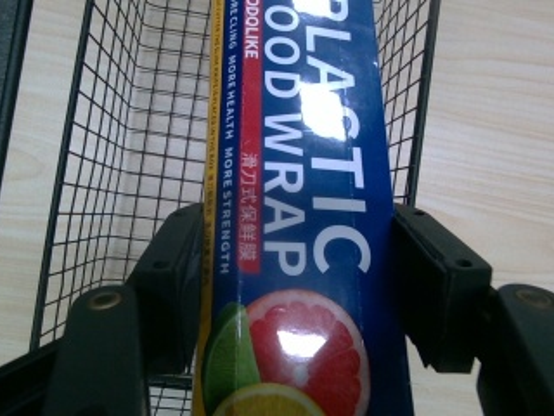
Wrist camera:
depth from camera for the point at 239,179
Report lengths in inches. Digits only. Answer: 3.2
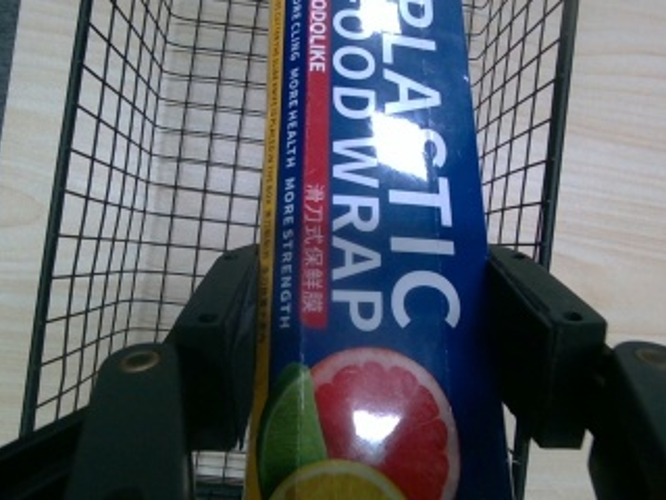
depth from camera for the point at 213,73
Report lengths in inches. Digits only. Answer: 8.2
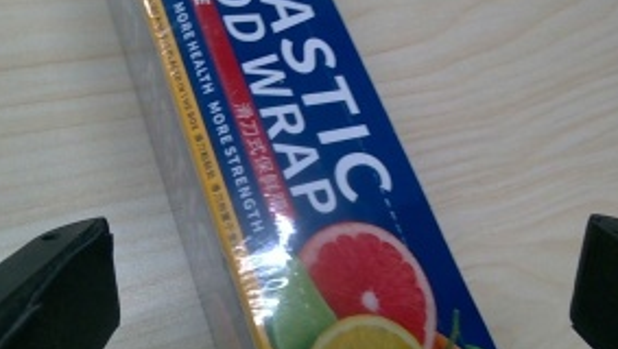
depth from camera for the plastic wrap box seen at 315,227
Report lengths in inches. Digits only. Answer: 3.9
